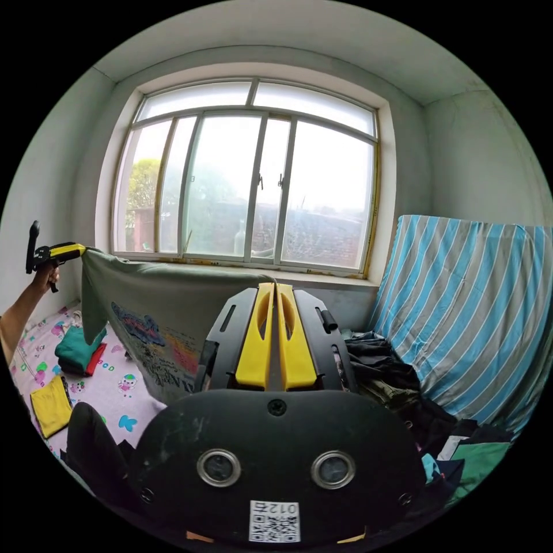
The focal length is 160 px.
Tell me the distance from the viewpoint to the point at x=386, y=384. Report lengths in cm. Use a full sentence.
From the look of it, the point at x=386, y=384 is 61.5 cm from the camera.

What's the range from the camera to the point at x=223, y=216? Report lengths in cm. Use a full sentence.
Seen from the camera, the point at x=223, y=216 lies at a depth of 127.7 cm.

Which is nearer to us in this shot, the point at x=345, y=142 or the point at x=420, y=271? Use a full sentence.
From the camera's viewpoint, the closer of the point at x=345, y=142 and the point at x=420, y=271 is the point at x=420, y=271.

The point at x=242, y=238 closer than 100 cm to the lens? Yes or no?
No.

